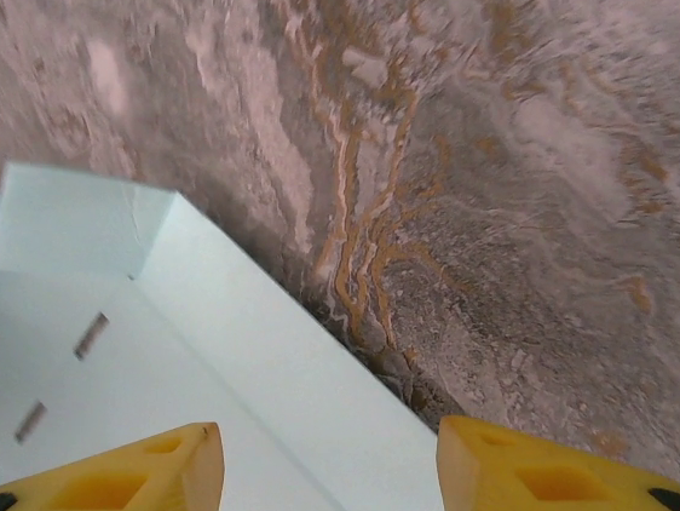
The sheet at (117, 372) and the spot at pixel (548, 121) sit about 0.160 m from each other.
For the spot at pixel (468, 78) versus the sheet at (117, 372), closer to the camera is the spot at pixel (468, 78).
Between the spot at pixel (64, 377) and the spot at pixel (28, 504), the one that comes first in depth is the spot at pixel (28, 504).
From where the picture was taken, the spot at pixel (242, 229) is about 0.153 m away.
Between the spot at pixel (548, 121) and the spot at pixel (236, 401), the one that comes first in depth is the spot at pixel (548, 121).
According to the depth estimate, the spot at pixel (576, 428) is 0.123 m from the camera.
